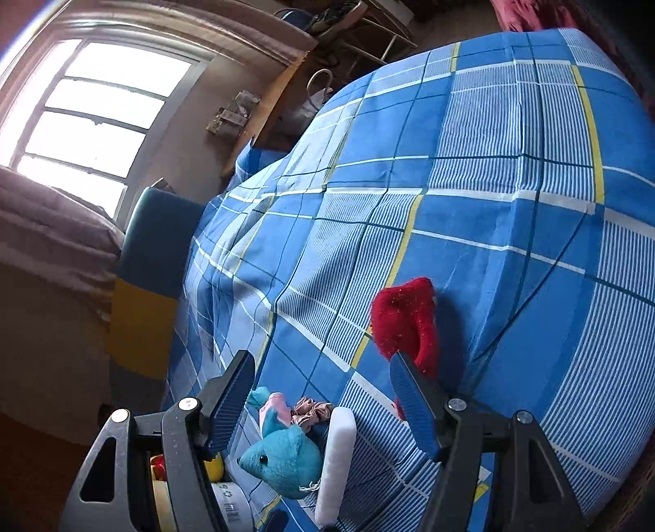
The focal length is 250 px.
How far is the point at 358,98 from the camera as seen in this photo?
1.042 feet

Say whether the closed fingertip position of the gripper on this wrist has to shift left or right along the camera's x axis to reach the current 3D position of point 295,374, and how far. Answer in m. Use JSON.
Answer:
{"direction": "left", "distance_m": 0.031}

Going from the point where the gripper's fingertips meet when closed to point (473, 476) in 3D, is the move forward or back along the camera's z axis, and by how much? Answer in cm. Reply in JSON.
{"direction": "back", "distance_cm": 8.8}

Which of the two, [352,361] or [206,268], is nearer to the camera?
[352,361]

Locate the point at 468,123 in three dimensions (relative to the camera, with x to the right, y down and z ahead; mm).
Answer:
(135, -149, 166)

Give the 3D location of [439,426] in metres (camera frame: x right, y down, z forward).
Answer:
(0.038, 0.045, 0.065)

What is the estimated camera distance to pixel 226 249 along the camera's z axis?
0.483 m

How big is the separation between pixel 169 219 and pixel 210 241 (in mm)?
379

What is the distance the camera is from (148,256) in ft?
2.581

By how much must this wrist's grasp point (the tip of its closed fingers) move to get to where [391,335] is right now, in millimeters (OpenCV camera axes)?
(42, -6, 21)

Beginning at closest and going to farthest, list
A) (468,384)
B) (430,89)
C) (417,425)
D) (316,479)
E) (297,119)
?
(417,425)
(468,384)
(316,479)
(430,89)
(297,119)

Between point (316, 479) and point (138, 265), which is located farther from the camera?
point (138, 265)

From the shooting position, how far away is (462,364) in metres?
0.138

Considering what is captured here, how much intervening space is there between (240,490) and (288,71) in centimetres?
133.1

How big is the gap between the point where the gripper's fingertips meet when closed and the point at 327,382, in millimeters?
124

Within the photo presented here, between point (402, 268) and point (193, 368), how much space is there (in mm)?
690

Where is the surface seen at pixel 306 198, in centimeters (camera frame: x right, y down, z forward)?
(-2.3, -12.9, 35.4)

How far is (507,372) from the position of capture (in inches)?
4.46

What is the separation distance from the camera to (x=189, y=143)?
38.44 inches

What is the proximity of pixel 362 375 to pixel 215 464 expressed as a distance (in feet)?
1.212

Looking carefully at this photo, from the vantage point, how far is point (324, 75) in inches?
25.74

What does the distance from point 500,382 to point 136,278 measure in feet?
3.486

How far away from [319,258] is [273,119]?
642 millimetres

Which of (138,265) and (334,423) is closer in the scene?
(334,423)

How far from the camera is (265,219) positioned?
44.1 cm

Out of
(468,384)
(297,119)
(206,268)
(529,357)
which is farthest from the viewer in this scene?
(297,119)

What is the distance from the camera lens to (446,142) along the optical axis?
184mm
